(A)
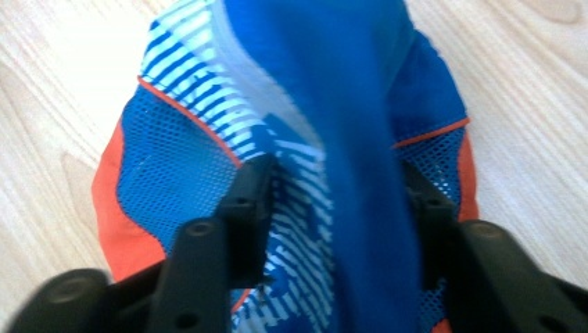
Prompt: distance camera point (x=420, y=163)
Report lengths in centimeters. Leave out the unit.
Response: 10.7

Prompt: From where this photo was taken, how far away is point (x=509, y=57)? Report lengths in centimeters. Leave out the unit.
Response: 13.3

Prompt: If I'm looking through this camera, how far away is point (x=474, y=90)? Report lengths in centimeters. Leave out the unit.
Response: 13.4

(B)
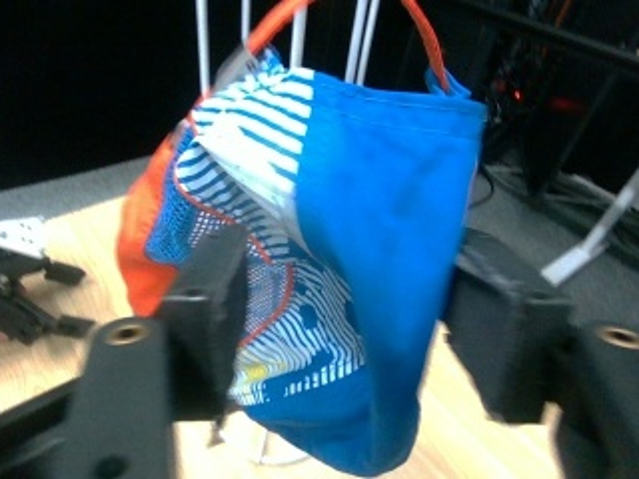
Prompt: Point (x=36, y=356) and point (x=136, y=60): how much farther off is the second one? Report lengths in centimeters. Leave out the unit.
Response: 104.0

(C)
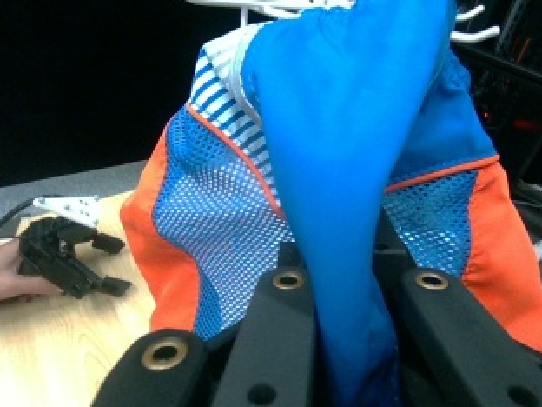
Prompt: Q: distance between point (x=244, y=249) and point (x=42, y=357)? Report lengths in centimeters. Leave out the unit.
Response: 45.1

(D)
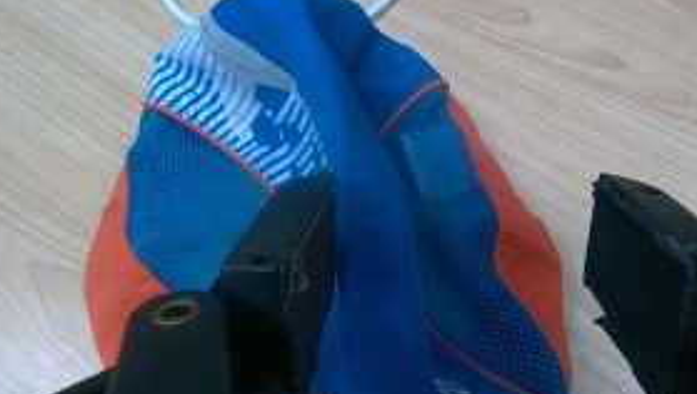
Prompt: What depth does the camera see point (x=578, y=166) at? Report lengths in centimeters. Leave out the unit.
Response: 22.4

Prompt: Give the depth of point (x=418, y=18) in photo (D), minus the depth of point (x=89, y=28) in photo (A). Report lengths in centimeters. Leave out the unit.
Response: 11.6

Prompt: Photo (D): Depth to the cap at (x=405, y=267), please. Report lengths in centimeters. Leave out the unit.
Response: 12.4

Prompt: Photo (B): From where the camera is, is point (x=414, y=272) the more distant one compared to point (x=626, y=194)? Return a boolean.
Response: false

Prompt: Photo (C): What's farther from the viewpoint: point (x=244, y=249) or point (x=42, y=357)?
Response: point (x=42, y=357)

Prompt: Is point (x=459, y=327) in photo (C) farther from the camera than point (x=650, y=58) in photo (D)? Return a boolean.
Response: false

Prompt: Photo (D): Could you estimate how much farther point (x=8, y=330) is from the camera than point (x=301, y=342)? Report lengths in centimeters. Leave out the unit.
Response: 14.2

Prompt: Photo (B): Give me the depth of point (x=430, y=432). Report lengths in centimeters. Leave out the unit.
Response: 44.8

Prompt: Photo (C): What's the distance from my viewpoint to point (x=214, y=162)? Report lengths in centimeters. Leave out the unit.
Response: 12.4

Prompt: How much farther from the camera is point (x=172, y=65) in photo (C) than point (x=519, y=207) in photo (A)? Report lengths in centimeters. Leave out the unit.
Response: 148.3

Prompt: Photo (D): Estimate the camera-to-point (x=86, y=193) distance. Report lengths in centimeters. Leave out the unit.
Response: 24.3

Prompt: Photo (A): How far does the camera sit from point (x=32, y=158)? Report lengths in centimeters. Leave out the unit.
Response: 15.1

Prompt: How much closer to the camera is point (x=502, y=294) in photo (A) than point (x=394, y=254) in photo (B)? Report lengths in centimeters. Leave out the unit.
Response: 4.8

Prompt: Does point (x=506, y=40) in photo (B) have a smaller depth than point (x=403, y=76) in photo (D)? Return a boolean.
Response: false

